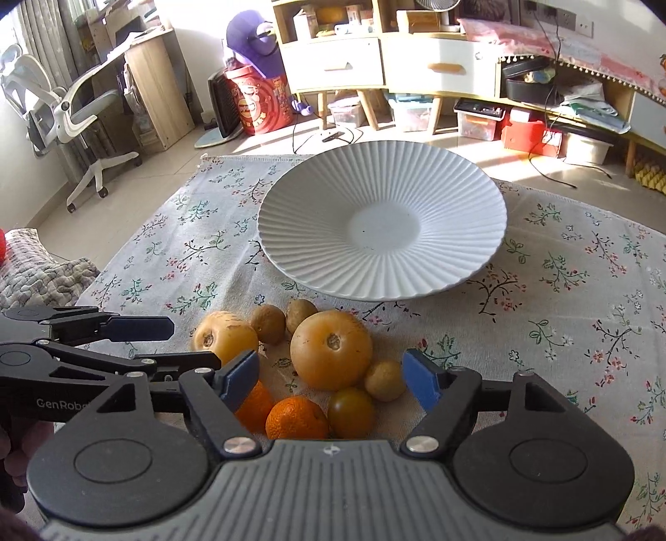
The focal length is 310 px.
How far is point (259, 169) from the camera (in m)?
0.378
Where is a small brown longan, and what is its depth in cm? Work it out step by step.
Location: (267, 320)
Endpoints: (267, 304), (267, 343)
Span in pixels = 343 − 304 = 39 px
True span ≈ 2.7 cm
Depth = focal length × true span ÷ span in pixels = 310 × 2.7 ÷ 39 = 21.5 cm
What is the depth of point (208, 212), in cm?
33.9
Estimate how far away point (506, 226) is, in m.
0.198
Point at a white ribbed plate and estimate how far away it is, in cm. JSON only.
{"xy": [373, 220], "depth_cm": 27.8}
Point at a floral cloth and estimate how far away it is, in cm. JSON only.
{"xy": [567, 303], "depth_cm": 19.0}
